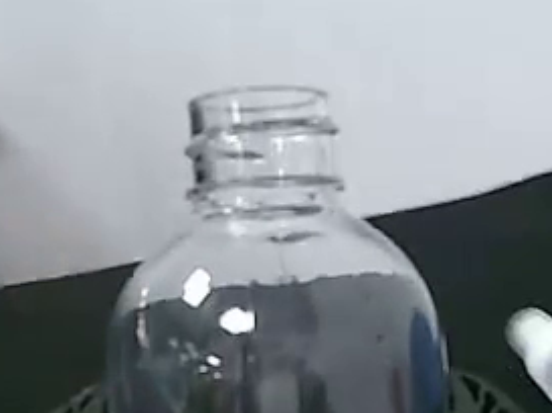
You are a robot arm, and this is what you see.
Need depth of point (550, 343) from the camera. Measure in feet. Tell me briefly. 0.9 feet from the camera.
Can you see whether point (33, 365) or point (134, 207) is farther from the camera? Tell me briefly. Point (134, 207) is more distant.
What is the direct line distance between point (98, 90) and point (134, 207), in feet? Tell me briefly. roughly 0.7 feet
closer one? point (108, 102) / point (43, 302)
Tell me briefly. Point (43, 302).
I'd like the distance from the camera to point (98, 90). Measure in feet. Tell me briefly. Its depth is about 4.9 feet.
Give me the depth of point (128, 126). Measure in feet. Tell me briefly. 4.6 feet, roughly.
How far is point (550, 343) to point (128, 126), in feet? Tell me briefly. About 3.9 feet apart.
